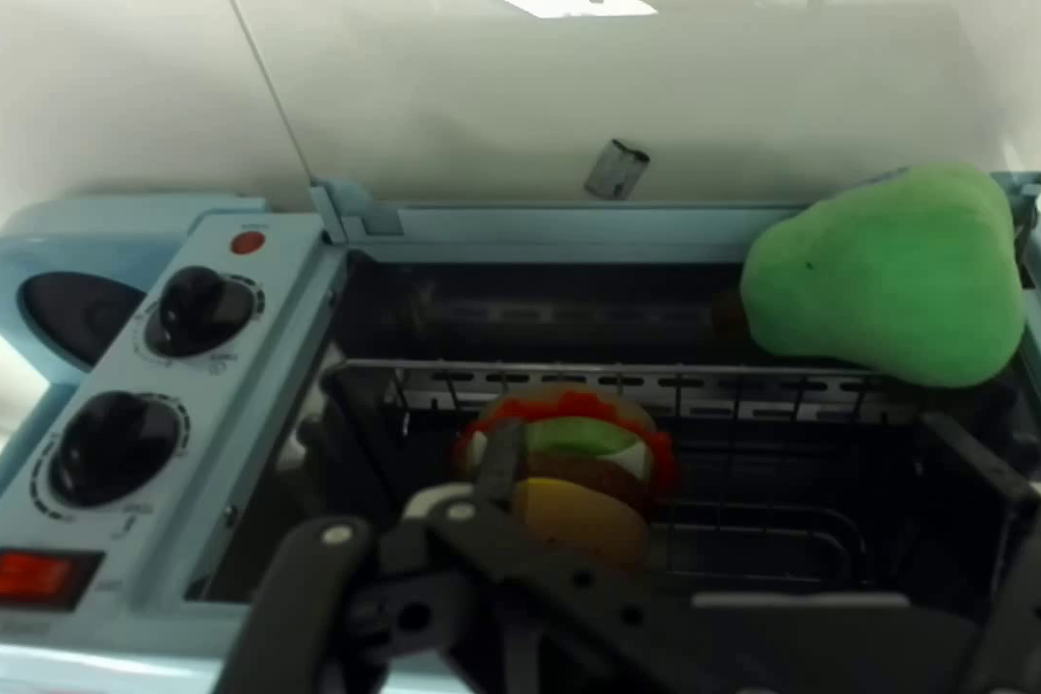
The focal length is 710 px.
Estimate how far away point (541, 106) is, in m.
0.266
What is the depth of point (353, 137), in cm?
28.4
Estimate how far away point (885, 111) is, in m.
0.254
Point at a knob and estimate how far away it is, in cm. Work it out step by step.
Location: (116, 448)
Edges: (75, 417), (147, 480)
Apparent size = sqrt((147 - 75)**2 + (480 - 417)**2) = 96 px
Actual size ~ 2.8 cm
Distance = focal length * actual size / apparent size = 710 * 2.8 / 96 = 20.7 cm
